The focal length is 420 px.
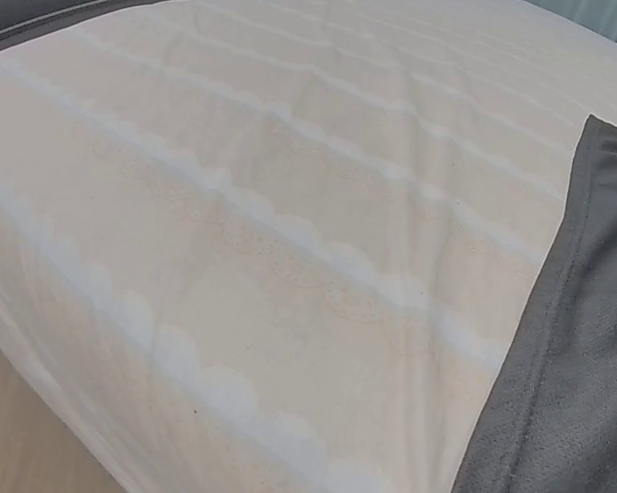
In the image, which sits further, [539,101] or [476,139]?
[539,101]

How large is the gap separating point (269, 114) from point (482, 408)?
22.7 cm

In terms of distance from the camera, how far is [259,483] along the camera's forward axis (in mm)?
129

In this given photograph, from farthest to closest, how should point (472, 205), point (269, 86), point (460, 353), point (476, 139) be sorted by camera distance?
point (269, 86)
point (476, 139)
point (472, 205)
point (460, 353)

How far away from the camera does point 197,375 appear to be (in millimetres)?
151

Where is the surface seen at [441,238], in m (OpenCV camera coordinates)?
(0.064, -0.005, 0.200)

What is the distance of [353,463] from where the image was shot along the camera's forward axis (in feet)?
0.397

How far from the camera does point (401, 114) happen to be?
301mm

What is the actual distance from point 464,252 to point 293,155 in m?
0.112

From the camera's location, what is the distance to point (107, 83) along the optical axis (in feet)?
1.057

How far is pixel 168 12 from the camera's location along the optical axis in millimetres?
480

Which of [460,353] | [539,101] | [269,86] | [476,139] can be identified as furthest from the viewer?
[539,101]

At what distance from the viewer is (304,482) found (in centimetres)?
12.2

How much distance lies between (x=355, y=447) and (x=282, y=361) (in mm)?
41

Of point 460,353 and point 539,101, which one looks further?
point 539,101

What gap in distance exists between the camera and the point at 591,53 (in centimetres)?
69.7

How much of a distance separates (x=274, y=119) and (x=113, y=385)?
183mm

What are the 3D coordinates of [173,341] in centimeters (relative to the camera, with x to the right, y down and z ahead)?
(-5.2, 3.4, 16.1)

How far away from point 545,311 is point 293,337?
0.361ft

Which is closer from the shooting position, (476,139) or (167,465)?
(167,465)

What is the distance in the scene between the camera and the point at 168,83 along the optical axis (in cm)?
31.8

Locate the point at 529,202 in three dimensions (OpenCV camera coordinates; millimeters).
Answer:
(132, -32, 234)

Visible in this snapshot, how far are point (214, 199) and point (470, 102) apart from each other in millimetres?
240
